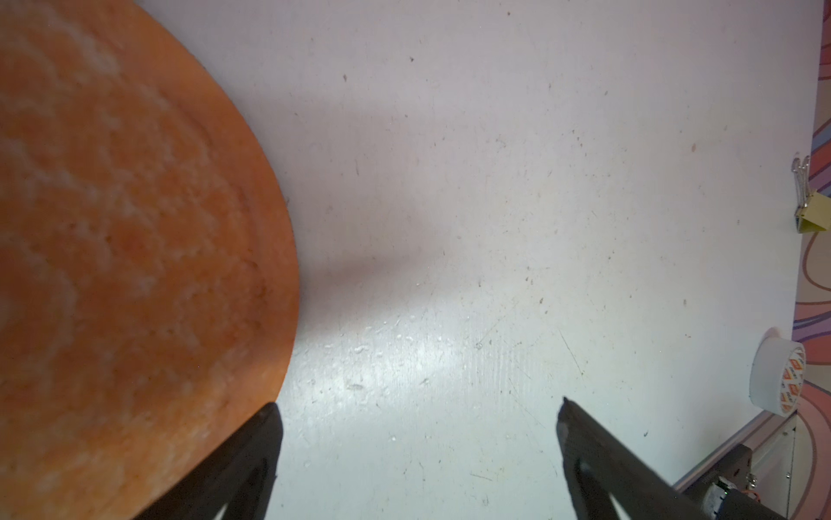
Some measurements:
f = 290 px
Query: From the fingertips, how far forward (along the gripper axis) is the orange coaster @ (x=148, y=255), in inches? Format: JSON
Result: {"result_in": 1.1}
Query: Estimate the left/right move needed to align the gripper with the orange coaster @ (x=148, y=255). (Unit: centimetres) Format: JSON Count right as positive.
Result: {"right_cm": -9.3}
